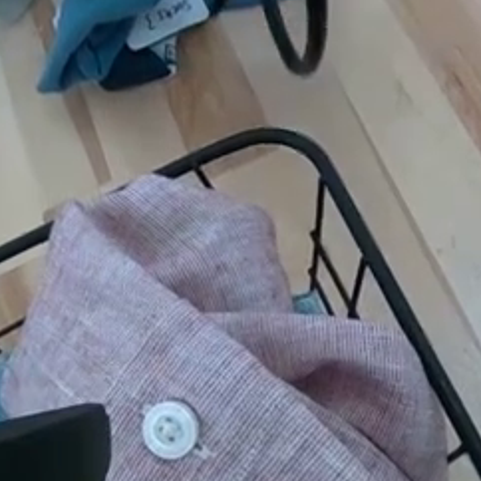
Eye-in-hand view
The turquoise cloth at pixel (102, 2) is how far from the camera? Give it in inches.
12.5 inches
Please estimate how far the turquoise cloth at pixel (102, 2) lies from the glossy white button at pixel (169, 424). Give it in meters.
0.258 meters
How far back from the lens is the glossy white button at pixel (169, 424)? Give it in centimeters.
14.6 centimeters
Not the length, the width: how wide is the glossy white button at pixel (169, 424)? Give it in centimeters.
1.3 centimeters
